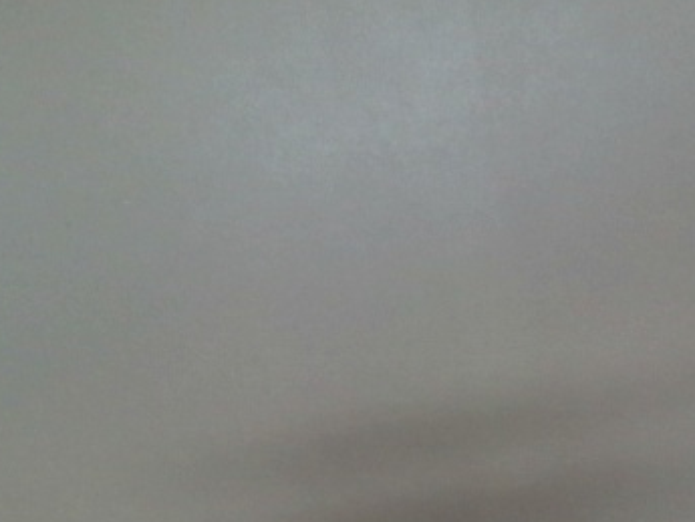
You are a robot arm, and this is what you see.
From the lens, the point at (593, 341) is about 571 mm away.
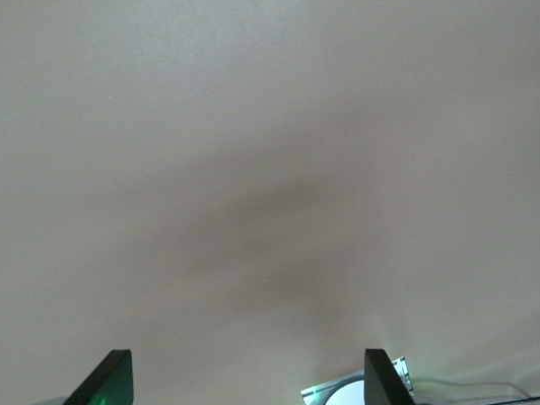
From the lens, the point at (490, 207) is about 610 mm away.
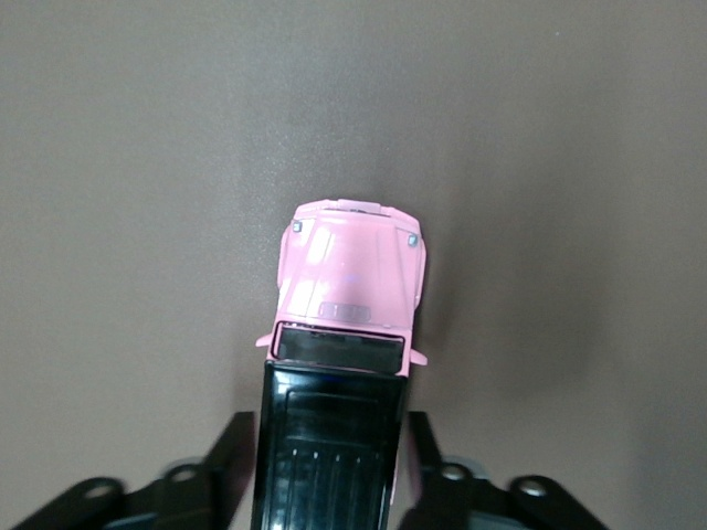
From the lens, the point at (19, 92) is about 166 mm away.
